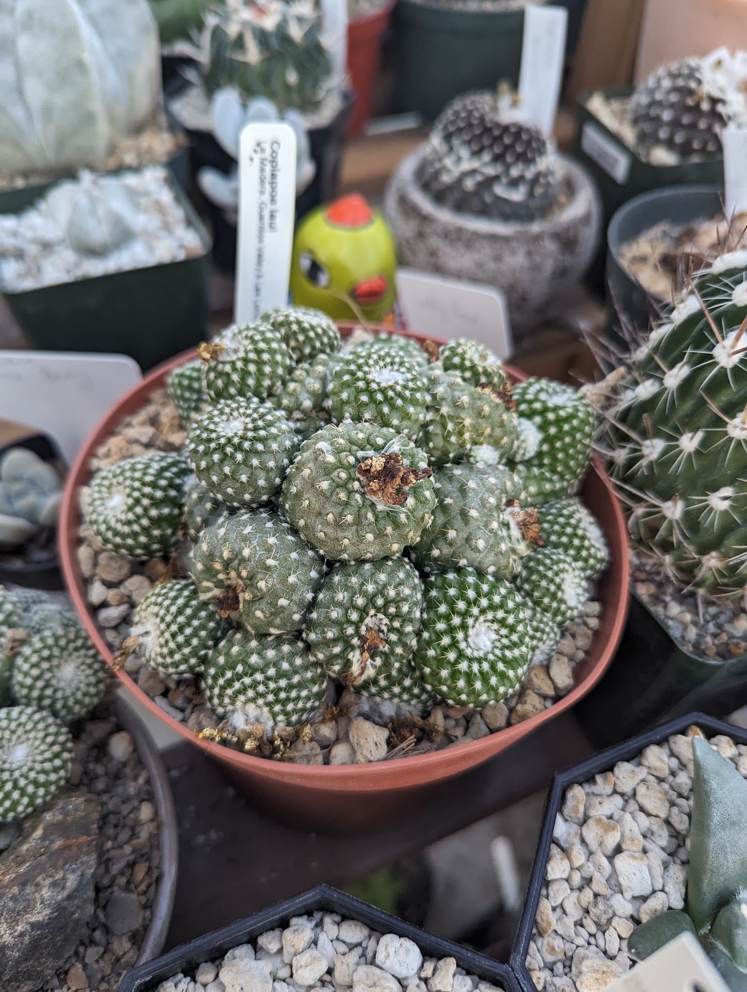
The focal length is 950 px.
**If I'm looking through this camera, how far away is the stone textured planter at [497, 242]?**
~14.6 inches

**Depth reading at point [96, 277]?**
~12.9 inches

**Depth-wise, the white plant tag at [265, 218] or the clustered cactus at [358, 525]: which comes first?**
the clustered cactus

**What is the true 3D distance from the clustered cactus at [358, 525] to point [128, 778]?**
~4.4 inches

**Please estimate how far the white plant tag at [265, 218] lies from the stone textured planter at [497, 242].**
~4.3 inches

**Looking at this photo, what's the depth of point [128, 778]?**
~10.5 inches

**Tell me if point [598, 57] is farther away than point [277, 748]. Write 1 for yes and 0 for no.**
1

